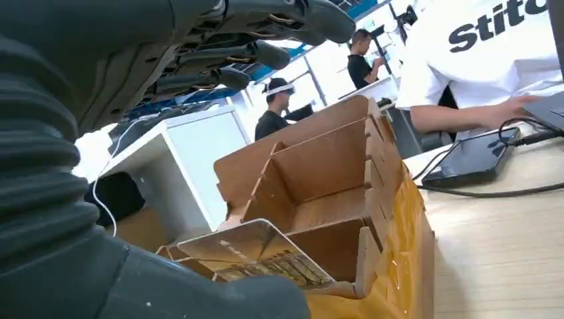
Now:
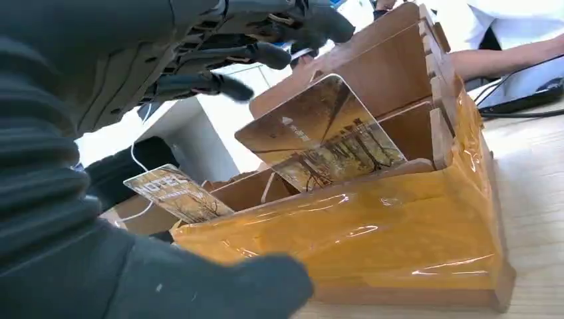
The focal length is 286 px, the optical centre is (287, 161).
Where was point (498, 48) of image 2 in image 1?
[455, 107]
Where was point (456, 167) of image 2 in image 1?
[375, 295]
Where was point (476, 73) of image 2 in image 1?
[435, 127]
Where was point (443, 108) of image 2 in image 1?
[372, 225]
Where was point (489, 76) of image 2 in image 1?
[447, 130]
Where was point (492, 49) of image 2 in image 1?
[449, 107]
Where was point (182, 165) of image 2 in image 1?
[148, 200]
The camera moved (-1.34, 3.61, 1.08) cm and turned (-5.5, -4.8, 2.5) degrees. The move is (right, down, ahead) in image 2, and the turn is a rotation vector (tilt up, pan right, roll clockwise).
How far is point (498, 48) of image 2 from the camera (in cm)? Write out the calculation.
Match in image 1: (455, 107)
Lens distortion: small
With the camera's turn undone = (455, 107) rotated by (5.5, 4.8, -2.5) degrees = (490, 66)
Parallax in y = 66 - 48 = 18 px
Pixels from centre = 66 - 161 = -95 px
Depth = (focal length * move down - pixels from centre * move ahead) / parallax = (286 * 3.61 - (-95) * 1.08) / 18 = (1032.46 - (-102.6)) / 18 = 1135.06 / 18 = 63.1 cm
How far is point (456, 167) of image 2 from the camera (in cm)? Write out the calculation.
Match in image 1: (375, 295)
Lens distortion: small
With the camera's turn undone = (375, 295) rotated by (5.5, 4.8, -2.5) degrees = (403, 262)
Parallax in y = 262 - 167 = 95 px
Pixels from centre = 262 - 161 = 101 px
Depth = (focal length * move down - pixels from centre * move ahead) / parallax = (286 * 3.61 - 101 * 1.08) / 95 = (1032.46 - 109.08) / 95 = 923.38 / 95 = 9.7 cm
